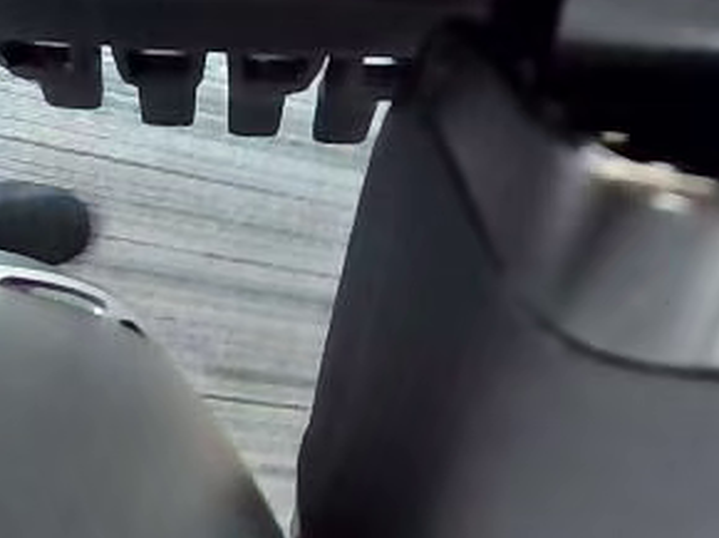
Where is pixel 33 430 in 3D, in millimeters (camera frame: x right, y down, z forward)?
(-31, 16, 68)

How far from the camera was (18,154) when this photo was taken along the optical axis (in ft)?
1.785

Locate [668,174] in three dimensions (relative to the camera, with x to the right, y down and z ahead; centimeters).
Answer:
(1.6, -0.5, 4.4)

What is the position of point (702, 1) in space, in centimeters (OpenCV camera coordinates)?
(2.1, -1.7, 5.1)

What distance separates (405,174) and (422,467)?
2.2 cm

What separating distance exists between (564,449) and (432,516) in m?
0.011

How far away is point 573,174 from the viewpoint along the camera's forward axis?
0.045m

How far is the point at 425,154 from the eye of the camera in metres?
0.055

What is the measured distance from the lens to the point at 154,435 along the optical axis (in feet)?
0.256

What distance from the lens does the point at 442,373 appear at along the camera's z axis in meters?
0.054

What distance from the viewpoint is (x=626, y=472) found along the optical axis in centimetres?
5.1

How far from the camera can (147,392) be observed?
0.283ft

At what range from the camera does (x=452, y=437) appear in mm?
54

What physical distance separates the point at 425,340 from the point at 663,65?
2.4cm

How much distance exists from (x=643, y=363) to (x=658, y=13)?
22 millimetres

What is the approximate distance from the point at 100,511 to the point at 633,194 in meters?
0.049

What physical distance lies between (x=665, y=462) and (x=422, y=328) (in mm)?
17

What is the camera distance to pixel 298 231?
65.2 centimetres
